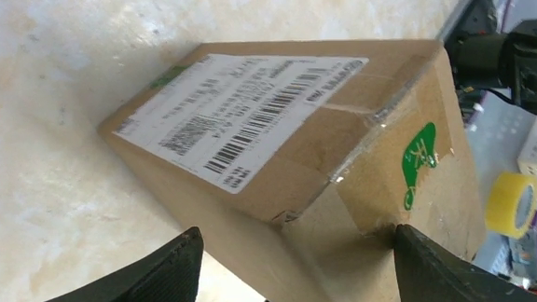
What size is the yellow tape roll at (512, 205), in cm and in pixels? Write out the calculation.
True size ≈ 10.2 cm
Edge pixels: (501, 233), (522, 174)
Size in the image = √((522 − 501)² + (233 − 174)²) = 63 px
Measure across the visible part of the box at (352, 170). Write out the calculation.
True size ≈ 20.5 cm
Edge pixels: (196, 50), (468, 259)
Size in the image = √((468 − 196)² + (259 − 50)²) = 343 px
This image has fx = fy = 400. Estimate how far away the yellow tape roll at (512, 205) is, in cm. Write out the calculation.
Distance from the camera = focal length × true size / size in the image = 400 × 10.2 / 63 = 64.8 cm
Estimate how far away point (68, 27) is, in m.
0.217
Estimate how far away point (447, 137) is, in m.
0.166
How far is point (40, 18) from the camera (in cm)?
20.8
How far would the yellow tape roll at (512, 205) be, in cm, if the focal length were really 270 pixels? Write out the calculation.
Distance from the camera = focal length × true size / size in the image = 270 × 10.2 / 63 = 43.7 cm
